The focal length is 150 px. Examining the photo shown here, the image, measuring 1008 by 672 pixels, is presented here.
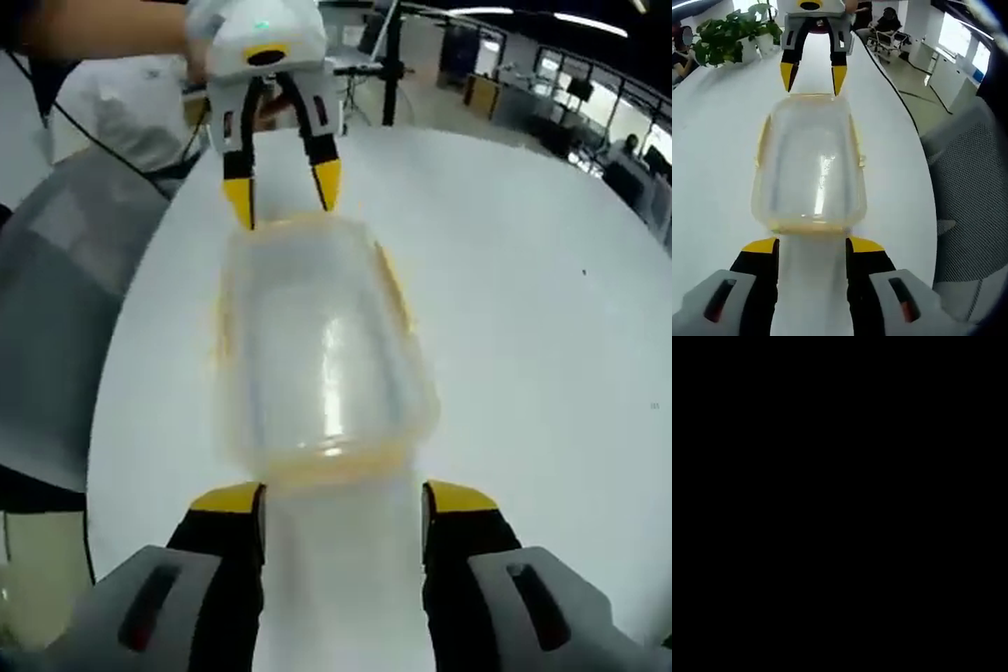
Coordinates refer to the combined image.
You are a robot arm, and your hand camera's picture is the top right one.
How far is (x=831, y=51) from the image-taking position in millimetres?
162

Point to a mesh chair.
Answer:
[982,189]

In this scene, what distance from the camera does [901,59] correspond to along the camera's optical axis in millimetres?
2655

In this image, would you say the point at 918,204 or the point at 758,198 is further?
the point at 918,204

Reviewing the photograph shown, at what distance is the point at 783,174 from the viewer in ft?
0.676

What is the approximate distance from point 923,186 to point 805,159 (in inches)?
8.21

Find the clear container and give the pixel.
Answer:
(808, 168)

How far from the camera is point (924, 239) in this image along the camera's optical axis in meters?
0.192

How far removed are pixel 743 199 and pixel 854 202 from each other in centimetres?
16.6

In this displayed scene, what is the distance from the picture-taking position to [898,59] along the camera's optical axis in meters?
2.598

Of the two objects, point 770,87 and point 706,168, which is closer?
point 706,168

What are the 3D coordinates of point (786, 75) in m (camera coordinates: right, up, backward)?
(-0.075, 0.139, -0.181)

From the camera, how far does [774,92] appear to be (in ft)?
1.026

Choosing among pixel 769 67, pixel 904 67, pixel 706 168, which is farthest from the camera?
pixel 904 67

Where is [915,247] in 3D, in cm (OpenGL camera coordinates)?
(12.3, -12.1, -18.5)

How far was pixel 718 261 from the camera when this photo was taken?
13.3 centimetres

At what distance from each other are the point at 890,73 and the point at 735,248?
2.811 metres

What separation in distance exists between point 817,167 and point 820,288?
0.174 m

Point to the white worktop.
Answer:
(691,182)

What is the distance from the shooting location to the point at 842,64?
0.171 meters

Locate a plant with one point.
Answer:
(733,35)
